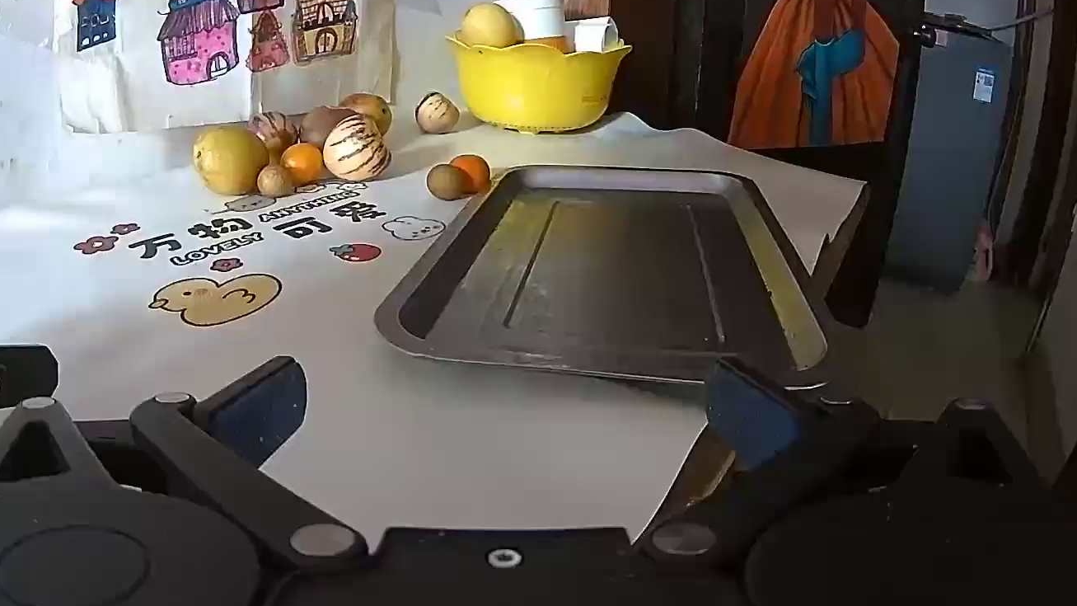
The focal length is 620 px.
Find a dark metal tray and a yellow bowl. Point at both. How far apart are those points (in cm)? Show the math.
Dark metal tray: at (614, 272), depth ≈ 34.9 cm
Yellow bowl: at (522, 86), depth ≈ 63.5 cm
Gap across the image ≈ 17.3 cm
Depth gap = 63.5 - 34.9 = 28.6 cm
Distance = √(gap across the image² + depth gap²) = √(17.3² + 28.6²) = 33.4 cm
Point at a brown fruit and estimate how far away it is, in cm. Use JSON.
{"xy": [321, 119], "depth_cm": 53.3}
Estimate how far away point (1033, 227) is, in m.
1.690
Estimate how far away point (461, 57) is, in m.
0.657
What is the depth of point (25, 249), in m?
0.324
